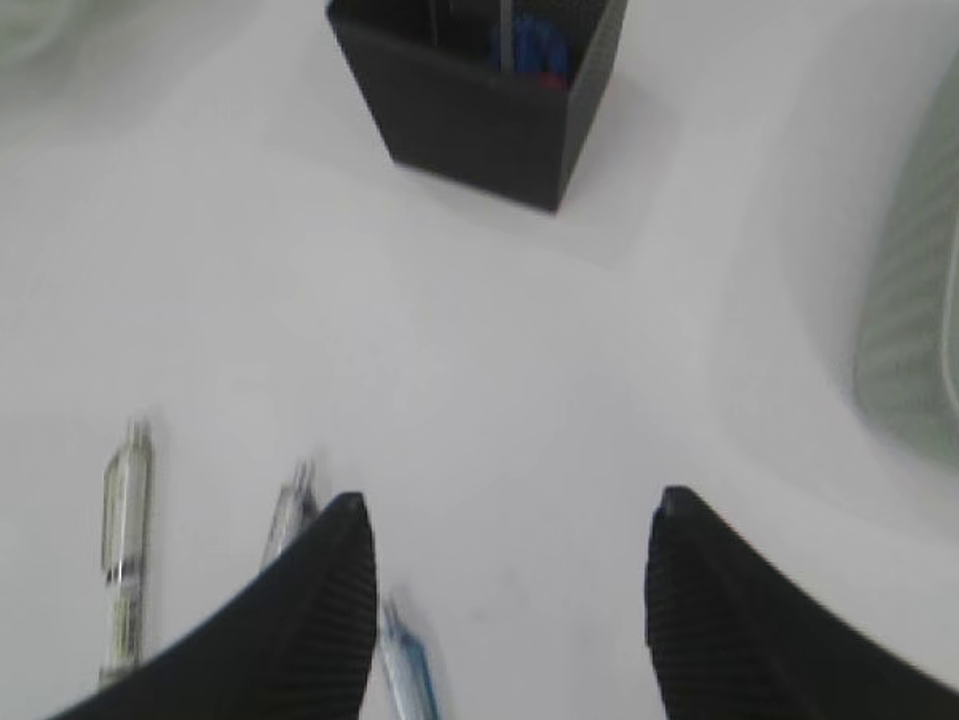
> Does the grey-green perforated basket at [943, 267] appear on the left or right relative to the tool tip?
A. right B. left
A
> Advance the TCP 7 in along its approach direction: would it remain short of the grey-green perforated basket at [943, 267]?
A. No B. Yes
A
